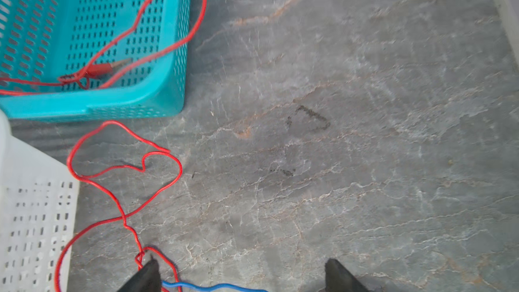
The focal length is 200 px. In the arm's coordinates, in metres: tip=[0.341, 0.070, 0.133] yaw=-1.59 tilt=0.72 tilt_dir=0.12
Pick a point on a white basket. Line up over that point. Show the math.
White basket: at (16, 188)
Spot straight below the gripper: (254, 237)
Offset right in the picture ≈ -0.180 m
Offset up in the picture ≈ 0.042 m
Picture right, in the arm's axes = (cos(yaw), sin(yaw)) = (cos(-1.59), sin(-1.59)) = (-0.019, -1.000)
Picture up, in the arm's axes = (-sin(yaw), cos(yaw)) = (1.000, -0.019)
Move = offset right · picture right + offset up · picture up = -0.180 · (-0.019, -1.000) + 0.042 · (1.000, -0.019) = (0.045, 0.179) m
New position = tip + move = (0.341, 0.070) + (0.045, 0.179) = (0.386, 0.249) m
Length of the move = √(0.045² + 0.179²) = 0.185 m
Lined up already (within 0.02 m)? 0.185 ≥ 0.02, so no
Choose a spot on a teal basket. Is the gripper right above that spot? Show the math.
Teal basket: at (30, 33)
Spot straight below the gripper: (254, 237)
Offset right in the picture ≈ -0.288 m
Offset up in the picture ≈ 0.238 m
Picture right, in the arm's axes = (cos(yaw), sin(yaw)) = (cos(-1.59), sin(-1.59)) = (-0.019, -1.000)
Picture up, in the arm's axes = (-sin(yaw), cos(yaw)) = (1.000, -0.019)
Move = offset right · picture right + offset up · picture up = -0.288 · (-0.019, -1.000) + 0.238 · (1.000, -0.019) = (0.243, 0.283) m
New position = tip + move = (0.341, 0.070) + (0.243, 0.283) = (0.584, 0.353) m
Length of the move = √(0.243² + 0.283²) = 0.373 m
Lined up (within 0.02 m)? 0.373 ≥ 0.02, so no
